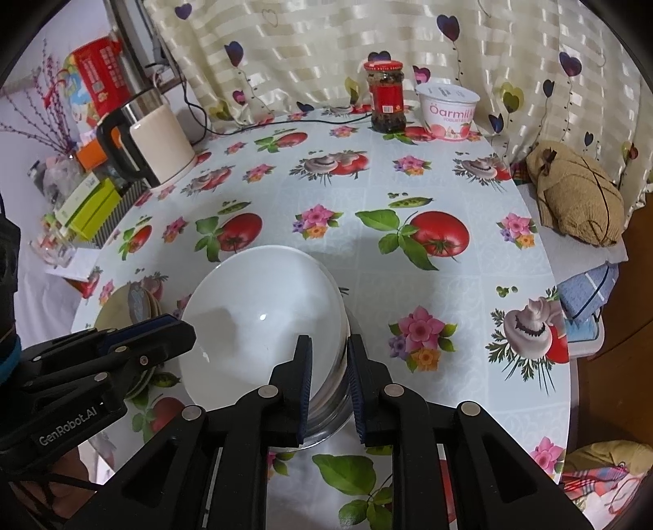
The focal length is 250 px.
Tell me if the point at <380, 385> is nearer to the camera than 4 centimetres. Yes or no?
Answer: No.
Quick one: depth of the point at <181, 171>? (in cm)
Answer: 46.2 centimetres, roughly.
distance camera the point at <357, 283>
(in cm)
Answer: Somewhere near 23.6 centimetres.
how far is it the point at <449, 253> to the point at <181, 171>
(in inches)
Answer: 21.6 inches or so.
